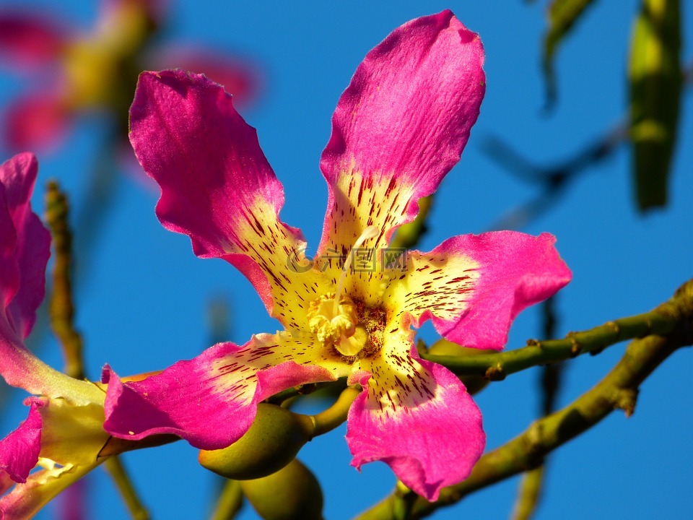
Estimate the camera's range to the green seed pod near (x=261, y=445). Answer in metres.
about 0.341 metres
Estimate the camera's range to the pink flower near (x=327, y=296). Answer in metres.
about 0.393 metres
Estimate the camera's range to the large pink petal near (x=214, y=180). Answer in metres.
about 0.373 metres
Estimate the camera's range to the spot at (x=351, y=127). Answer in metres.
about 0.377 metres
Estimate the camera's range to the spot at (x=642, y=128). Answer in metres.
about 0.505 metres
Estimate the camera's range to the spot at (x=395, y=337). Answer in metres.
about 0.376 metres
